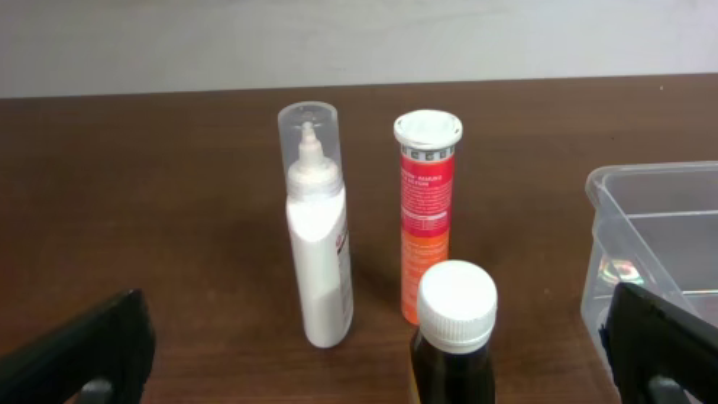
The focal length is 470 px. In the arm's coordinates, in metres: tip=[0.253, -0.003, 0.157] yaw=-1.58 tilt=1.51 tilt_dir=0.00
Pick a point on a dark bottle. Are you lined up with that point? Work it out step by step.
Dark bottle: pixel (458, 294)
Going straight down, the gripper lands: below the image
Error right in the image ≈ 0.027 m
Error up in the image ≈ 0.059 m
Image right, in the arm's axes = (cos(yaw), sin(yaw)) = (cos(-1.58), sin(-1.58)) = (-0.009, -1.000)
Image up, in the arm's axes = (-sin(yaw), cos(yaw)) = (1.000, -0.009)
Move = error right · image right + error up · image up = 0.027 · (-0.009, -1.000) + 0.059 · (1.000, -0.009) = (0.059, -0.028) m
Target = tip + move = (0.253, -0.003) + (0.059, -0.028) = (0.312, -0.031) m
Distance to move = √(0.059² + (-0.028)²) = 0.065 m
Lined up (within 0.02 m)? 0.065 ≥ 0.02, so no
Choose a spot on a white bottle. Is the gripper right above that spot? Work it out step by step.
White bottle: pixel (316, 202)
Going straight down, the gripper lands: below the image
Error right in the image ≈ -0.036 m
Error up in the image ≈ 0.131 m
Image right, in the arm's axes = (cos(yaw), sin(yaw)) = (cos(-1.58), sin(-1.58)) = (-0.009, -1.000)
Image up, in the arm's axes = (-sin(yaw), cos(yaw)) = (1.000, -0.009)
Move = error right · image right + error up · image up = -0.036 · (-0.009, -1.000) + 0.131 · (1.000, -0.009) = (0.131, 0.035) m
Target = tip + move = (0.253, -0.003) + (0.131, 0.035) = (0.384, 0.032) m
Distance to move = √(0.131² + 0.035²) = 0.136 m
Lined up (within 0.02 m)? 0.136 ≥ 0.02, so no
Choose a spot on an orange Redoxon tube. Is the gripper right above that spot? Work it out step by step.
Orange Redoxon tube: pixel (429, 129)
Going straight down, the gripper lands: below the image
Error right in the image ≈ 0.023 m
Error up in the image ≈ 0.143 m
Image right, in the arm's axes = (cos(yaw), sin(yaw)) = (cos(-1.58), sin(-1.58)) = (-0.009, -1.000)
Image up, in the arm's axes = (-sin(yaw), cos(yaw)) = (1.000, -0.009)
Move = error right · image right + error up · image up = 0.023 · (-0.009, -1.000) + 0.143 · (1.000, -0.009) = (0.143, -0.024) m
Target = tip + move = (0.253, -0.003) + (0.143, -0.024) = (0.396, -0.027) m
Distance to move = √(0.143² + (-0.024)²) = 0.145 m
Lined up (within 0.02 m)? 0.145 ≥ 0.02, so no
